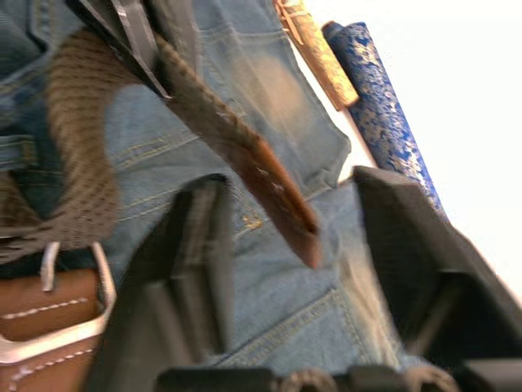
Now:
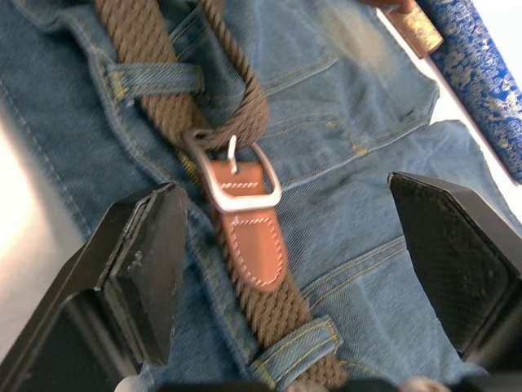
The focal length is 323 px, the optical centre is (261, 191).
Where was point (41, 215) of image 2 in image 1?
out of view
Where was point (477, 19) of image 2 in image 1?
[387, 83]
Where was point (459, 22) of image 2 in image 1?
[372, 83]
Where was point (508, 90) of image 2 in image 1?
[410, 151]
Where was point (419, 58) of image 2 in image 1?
[337, 110]
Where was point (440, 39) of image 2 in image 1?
[356, 96]
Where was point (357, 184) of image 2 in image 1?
[241, 267]
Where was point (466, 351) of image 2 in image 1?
on the gripper
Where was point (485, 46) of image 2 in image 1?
[393, 109]
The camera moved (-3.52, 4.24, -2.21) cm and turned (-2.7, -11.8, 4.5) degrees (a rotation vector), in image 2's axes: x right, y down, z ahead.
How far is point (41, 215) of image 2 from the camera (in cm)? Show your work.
Same point in image 1: out of view, so can't triangulate
Depth ≈ 10.6 cm
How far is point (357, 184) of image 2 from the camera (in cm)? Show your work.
Same point in image 1: (241, 267)
Lens distortion: small
Without the rotation = (241, 267) rotated by (2.7, 11.8, -4.5) degrees = (313, 250)
Parallax in y = 250 - 184 = 66 px
Pixels from centre = 250 - 191 = 59 px
Depth = (focal length · move down - pixels from centre · move ahead) / parallax = (323 · 4.24 - 59 · (-2.21)) / 66 = (1369.52 - (-130.39)) / 66 = 1499.91 / 66 = 22.7 cm
